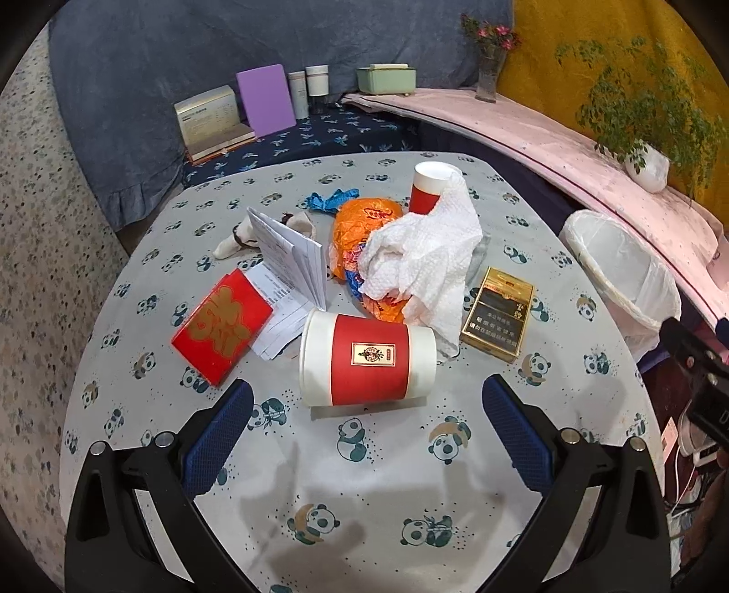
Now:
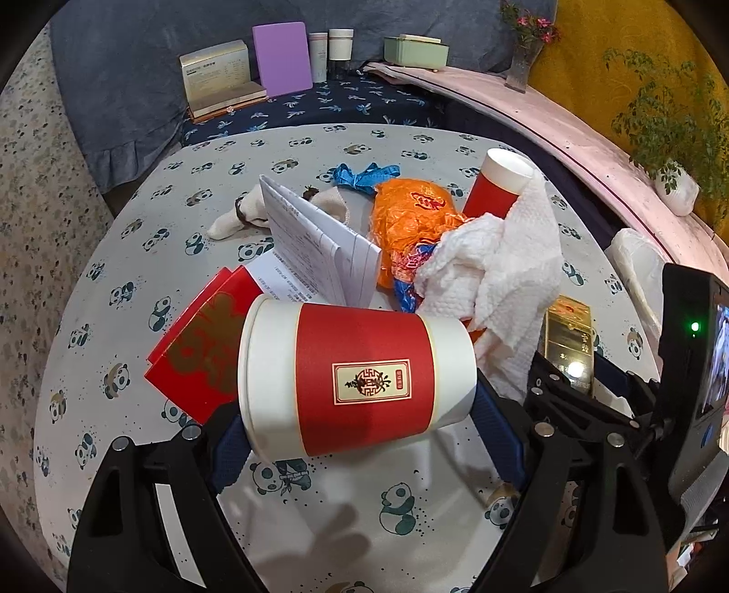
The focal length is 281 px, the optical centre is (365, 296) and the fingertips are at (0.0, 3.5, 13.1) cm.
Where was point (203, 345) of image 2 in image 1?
[212, 321]
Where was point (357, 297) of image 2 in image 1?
[316, 283]
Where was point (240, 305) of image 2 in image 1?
[238, 295]
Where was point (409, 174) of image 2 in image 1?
[369, 194]
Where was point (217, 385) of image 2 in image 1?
[221, 350]
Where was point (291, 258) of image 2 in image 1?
[274, 265]
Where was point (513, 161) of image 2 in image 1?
[436, 169]
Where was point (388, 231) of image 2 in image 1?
[342, 238]
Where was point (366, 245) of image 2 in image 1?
[314, 245]
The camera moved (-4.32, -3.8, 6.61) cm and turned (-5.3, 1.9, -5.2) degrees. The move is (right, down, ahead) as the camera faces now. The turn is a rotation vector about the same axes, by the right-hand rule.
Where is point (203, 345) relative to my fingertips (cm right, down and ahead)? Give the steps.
In image 1: (212, 321)
Lens distortion: too large to triangulate
Depth ~ 13.9 cm
Right of the camera ~ -9.2 cm
Down from the camera ~ 2.8 cm
Offset = (right, down, depth) - fingertips = (-9.2, 2.8, 13.9) - (0.0, 3.5, 13.1) = (-9.2, -0.7, 0.8) cm
If I closed now, would that point be between the fingertips? no
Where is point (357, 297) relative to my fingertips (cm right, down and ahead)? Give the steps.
In image 1: (316, 283)
Lens distortion: small
With the camera's turn undone = (316, 283) rotated by (5.3, -1.9, 5.2) degrees = (308, 252)
Shift in x = 308 - 357 = -49 px
Pixels from centre = 308 - 365 = -57 px
Depth = (focal length * move right - pixels from centre * move ahead) / shift = (281 * (-4.32) - (-57) * 6.61) / (-49) = (-1213.92 - (-376.77)) / (-49) = -837.15 / (-49) = 17.1 cm
Right of the camera = (x - centre x) * depth / focal length = (357 - 365) * 17.1 / 281 = -0.5 cm
Down from the camera = (y - centre y) * depth / focal length = (297 - 296) * 17.1 / 281 = 0.1 cm
Offset = (right, down, depth) - fingertips = (-0.5, 0.1, 17.1) - (0.0, 3.5, 13.1) = (-0.5, -3.4, 4.0) cm
If I closed now, would that point be between the fingertips? no
